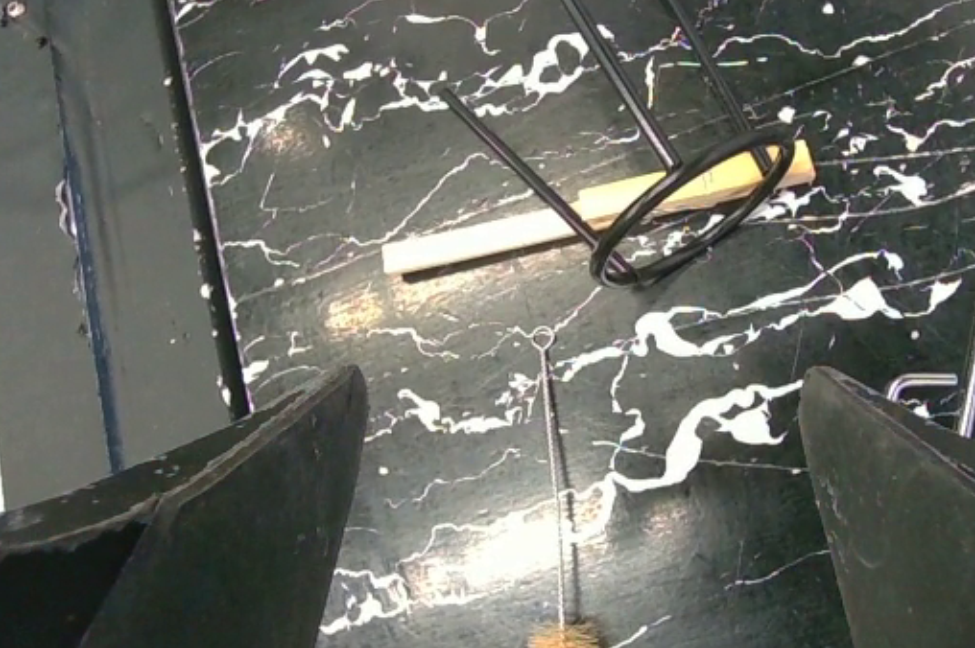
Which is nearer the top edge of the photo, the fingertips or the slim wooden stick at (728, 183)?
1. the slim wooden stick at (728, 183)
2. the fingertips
1.
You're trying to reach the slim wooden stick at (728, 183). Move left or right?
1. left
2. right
2.
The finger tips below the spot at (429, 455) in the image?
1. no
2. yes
1.
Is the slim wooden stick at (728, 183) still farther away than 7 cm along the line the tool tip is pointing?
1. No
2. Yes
2.
